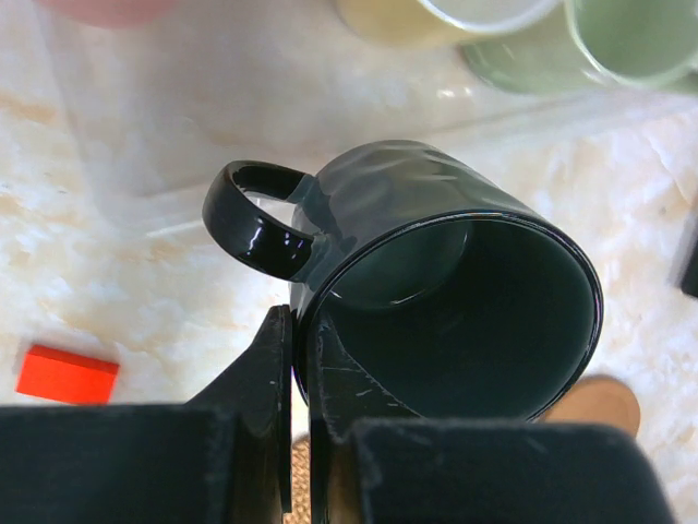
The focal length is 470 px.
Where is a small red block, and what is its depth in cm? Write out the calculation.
Pixel: (65, 377)
Edge pixels: (22, 367), (111, 389)
Apparent span = sqrt((111 - 22)^2 + (389 - 367)^2) = 92 px
Physical span: about 4.9 cm
Depth = focal length * physical span / apparent span = 470 * 4.9 / 92 = 25.0 cm
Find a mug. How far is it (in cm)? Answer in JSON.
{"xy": [647, 44], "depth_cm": 21.7}
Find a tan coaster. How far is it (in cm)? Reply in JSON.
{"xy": [599, 401], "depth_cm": 35.6}
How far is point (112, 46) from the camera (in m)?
0.237
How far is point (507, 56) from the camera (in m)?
0.232
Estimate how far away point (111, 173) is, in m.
0.253
